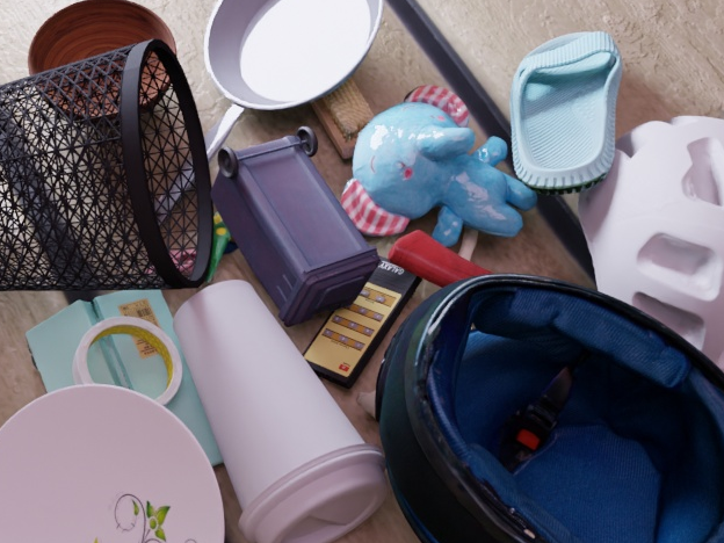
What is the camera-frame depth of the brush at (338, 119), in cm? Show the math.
Edges: (315, 100), (350, 159)
True size parallel to the image plane ≈ 7.1 cm
Apparent size = sqrt((350 - 315)^2 + (159 - 100)^2) = 69 px
Focal length ≈ 1060 px
Depth = focal length * true size / apparent size = 1060 * 7.1 / 69 = 109.1 cm
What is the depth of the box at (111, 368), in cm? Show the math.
Edges: (151, 290), (213, 466)
True size parallel to the image plane ≈ 16.6 cm
Apparent size = sqrt((213 - 151)^2 + (466 - 290)^2) = 187 px
Depth = focal length * true size / apparent size = 1060 * 16.6 / 187 = 94.1 cm
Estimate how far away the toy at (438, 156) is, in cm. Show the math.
Edges: (340, 195), (536, 195)
True size parallel to the image plane ≈ 18.6 cm
Apparent size = 536 - 340 = 196 px
Depth = focal length * true size / apparent size = 1060 * 18.6 / 196 = 100.6 cm
